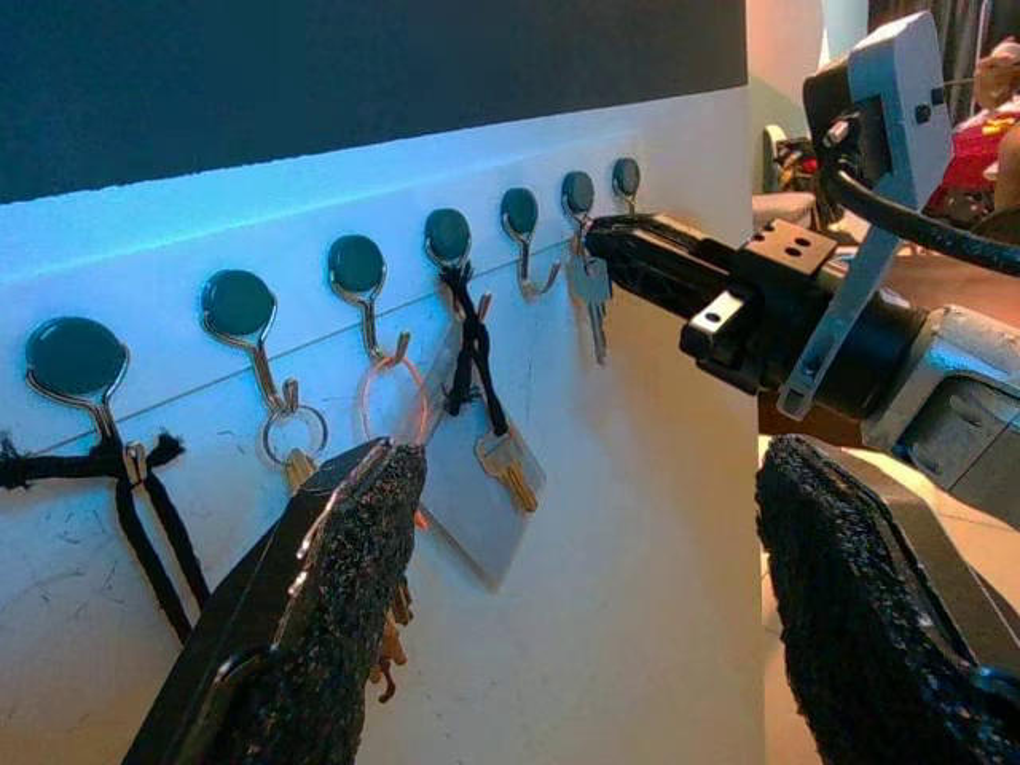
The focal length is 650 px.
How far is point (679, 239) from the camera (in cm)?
26.1
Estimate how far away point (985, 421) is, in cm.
20.3
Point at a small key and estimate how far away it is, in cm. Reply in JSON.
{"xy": [501, 455], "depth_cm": 25.7}
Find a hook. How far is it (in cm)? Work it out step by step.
Location: (356, 263)
Endpoints: (345, 236), (389, 366)
Size in the image = sqrt((389 - 345)^2 + (366 - 236)^2) = 137 px
Real size ≈ 4.4 cm
Depth = focal length * real size / size in the image = 650 * 4.4 / 137 = 20.9 cm
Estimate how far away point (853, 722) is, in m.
0.074
